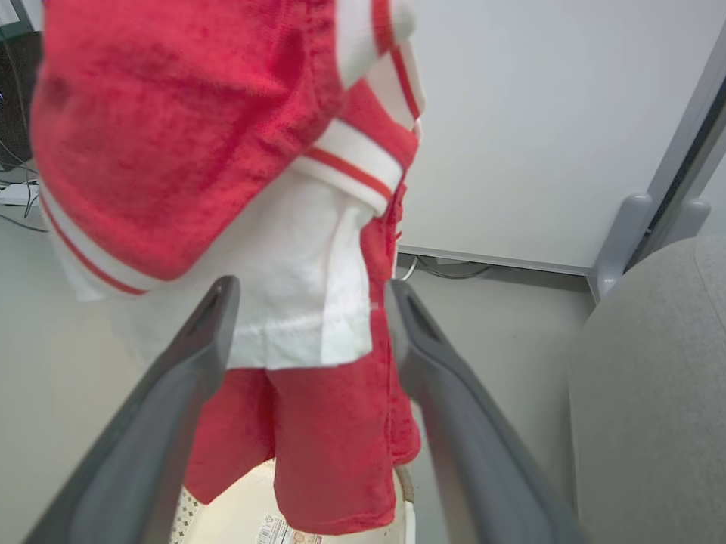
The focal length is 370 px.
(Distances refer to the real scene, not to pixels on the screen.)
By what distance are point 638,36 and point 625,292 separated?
33.6 centimetres

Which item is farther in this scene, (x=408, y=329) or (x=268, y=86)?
(x=408, y=329)

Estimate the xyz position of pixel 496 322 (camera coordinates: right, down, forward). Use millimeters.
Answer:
(253, 96, 746)

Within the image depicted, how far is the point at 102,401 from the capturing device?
0.606 meters

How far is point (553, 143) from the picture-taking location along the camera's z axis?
1.981 ft

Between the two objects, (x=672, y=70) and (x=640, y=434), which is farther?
(x=672, y=70)

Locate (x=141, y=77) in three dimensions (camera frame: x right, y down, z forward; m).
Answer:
(-0.039, -0.034, 0.059)

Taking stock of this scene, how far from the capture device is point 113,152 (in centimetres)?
6.5

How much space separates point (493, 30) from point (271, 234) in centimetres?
56.4

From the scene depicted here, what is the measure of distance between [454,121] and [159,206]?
24.14 inches

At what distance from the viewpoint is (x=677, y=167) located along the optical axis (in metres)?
0.589

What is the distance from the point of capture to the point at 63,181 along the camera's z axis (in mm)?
67

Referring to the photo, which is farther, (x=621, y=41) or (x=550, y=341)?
(x=550, y=341)

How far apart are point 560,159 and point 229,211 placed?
25.84 inches

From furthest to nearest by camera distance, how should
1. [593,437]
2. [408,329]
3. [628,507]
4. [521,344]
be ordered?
[521,344]
[593,437]
[628,507]
[408,329]

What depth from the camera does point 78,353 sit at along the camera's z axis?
2.239ft

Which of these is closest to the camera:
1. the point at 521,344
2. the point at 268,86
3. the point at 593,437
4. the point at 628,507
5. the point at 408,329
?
the point at 268,86

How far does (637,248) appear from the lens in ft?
2.240

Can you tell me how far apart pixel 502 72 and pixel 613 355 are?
0.405 meters

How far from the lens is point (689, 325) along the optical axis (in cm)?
32.6

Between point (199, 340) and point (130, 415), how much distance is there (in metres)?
0.021

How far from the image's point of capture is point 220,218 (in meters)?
0.079

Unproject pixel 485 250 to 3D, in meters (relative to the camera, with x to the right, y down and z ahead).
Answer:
(0.237, -0.043, 0.763)
